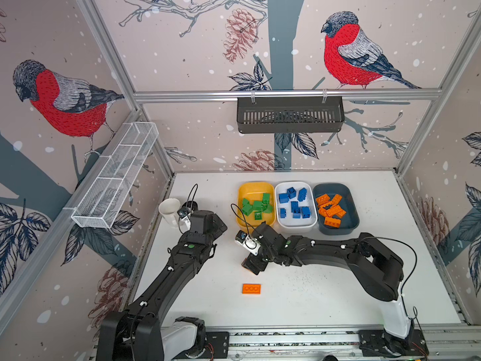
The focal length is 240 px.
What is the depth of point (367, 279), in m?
0.495
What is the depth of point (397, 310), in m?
0.561
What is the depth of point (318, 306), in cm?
82.8
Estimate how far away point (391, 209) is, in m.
1.088
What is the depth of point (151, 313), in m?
0.431
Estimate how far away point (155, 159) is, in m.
1.164
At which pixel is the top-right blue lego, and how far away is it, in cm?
(306, 211), 105.2 cm
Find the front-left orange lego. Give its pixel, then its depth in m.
(247, 288), 0.854 m
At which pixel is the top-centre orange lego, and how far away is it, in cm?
(334, 222), 101.7 cm
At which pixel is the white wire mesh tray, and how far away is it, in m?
(134, 141), 0.915 m
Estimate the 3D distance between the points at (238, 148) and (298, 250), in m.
0.683
